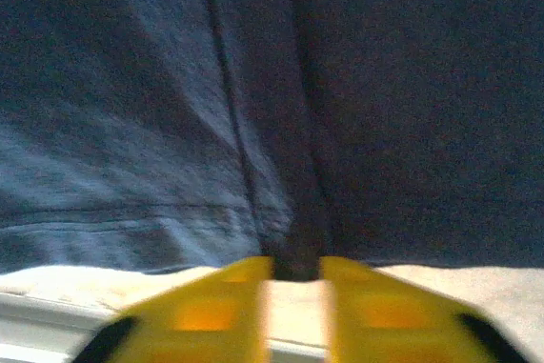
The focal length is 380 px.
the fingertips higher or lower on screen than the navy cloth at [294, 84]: lower
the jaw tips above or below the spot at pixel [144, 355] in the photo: above
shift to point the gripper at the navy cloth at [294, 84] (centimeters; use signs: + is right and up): (0.0, 4.6)
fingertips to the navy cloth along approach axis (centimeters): 1.2
